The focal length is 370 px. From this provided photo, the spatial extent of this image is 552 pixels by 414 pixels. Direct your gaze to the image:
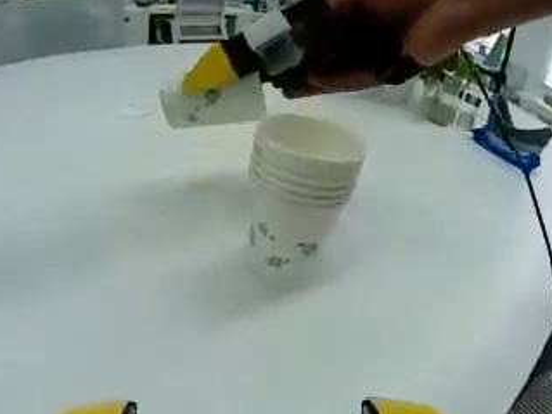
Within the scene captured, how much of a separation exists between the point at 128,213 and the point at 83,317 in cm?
12.4

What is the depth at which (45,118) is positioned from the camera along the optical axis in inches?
18.96

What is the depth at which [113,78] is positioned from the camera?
68.5 centimetres

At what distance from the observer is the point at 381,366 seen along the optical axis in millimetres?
228

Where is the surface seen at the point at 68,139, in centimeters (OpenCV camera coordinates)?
(-27.4, -9.5, 42.8)

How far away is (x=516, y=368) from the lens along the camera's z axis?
0.237 metres

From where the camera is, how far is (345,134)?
10.38 inches

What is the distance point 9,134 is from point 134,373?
0.434 metres

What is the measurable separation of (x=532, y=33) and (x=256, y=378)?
5961 mm

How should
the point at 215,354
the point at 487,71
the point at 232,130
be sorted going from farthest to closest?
the point at 487,71 > the point at 232,130 > the point at 215,354

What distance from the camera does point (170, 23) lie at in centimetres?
262.5

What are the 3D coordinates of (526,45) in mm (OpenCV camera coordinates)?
(3622, -2356, 3972)

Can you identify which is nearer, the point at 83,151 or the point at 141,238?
the point at 141,238

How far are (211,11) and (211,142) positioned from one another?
109.73 inches

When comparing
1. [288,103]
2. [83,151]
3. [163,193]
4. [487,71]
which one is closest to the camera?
[163,193]

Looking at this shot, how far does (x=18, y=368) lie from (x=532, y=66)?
5876mm

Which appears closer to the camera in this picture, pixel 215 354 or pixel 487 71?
pixel 215 354

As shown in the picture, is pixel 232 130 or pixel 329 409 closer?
pixel 329 409

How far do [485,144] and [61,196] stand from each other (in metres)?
0.809

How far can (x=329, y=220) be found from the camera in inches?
9.90

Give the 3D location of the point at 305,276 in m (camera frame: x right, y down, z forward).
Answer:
(0.024, 0.055, 0.292)

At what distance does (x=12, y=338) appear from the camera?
18.5cm

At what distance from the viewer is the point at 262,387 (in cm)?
20.2
